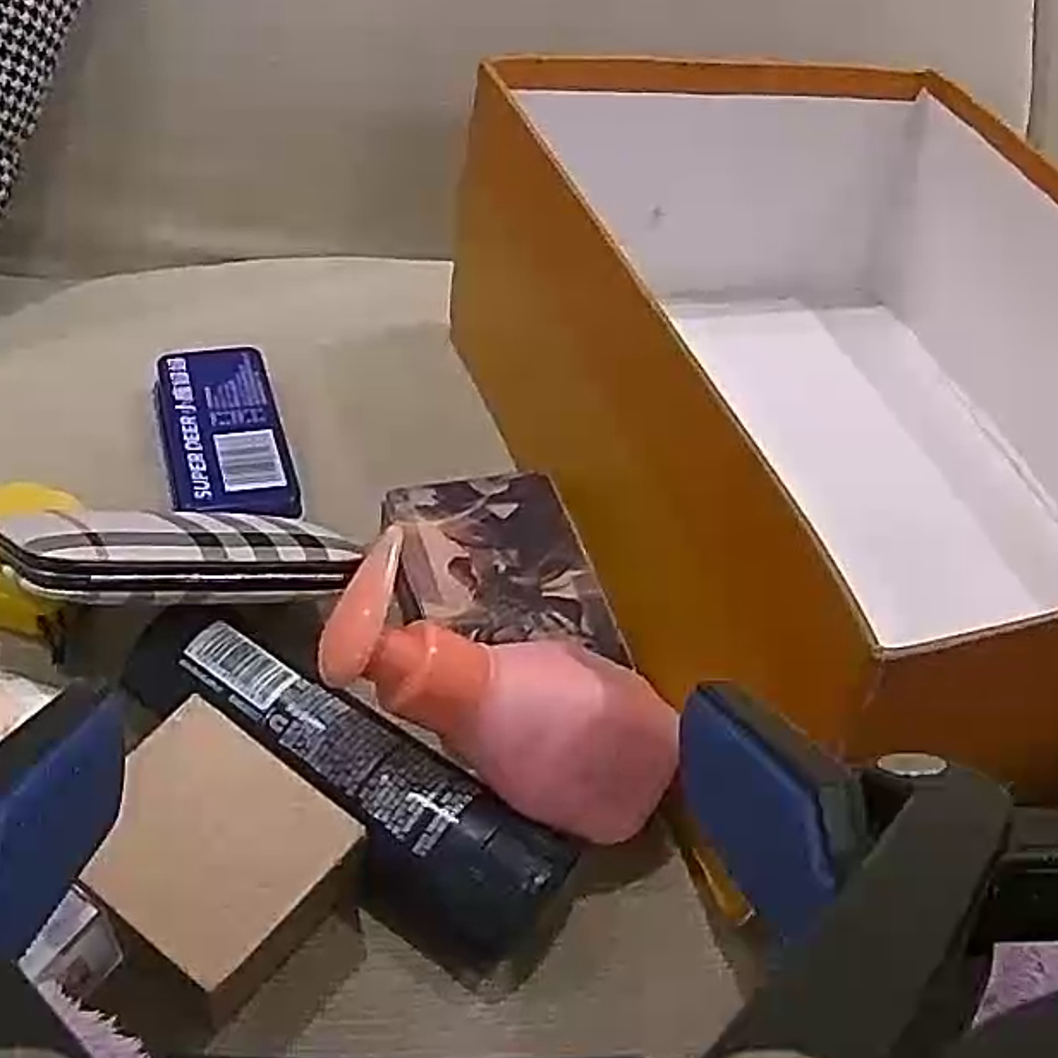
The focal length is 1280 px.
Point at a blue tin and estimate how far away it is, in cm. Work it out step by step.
Location: (225, 430)
Edge pixels: (160, 447), (282, 426)
Apparent size = √((282 − 160)² + (447 − 426)²) = 124 px
Physical size ≈ 4.2 cm
Depth = focal length × physical size ÷ apparent size = 1280 × 4.2 ÷ 124 = 43.4 cm
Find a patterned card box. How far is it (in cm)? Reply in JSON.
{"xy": [500, 555], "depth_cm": 37.6}
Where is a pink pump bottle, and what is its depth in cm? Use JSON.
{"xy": [535, 718], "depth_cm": 30.0}
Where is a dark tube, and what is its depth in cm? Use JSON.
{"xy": [380, 778], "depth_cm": 30.7}
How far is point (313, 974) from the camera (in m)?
0.294
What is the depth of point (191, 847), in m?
0.274
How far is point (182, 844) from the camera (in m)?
0.273
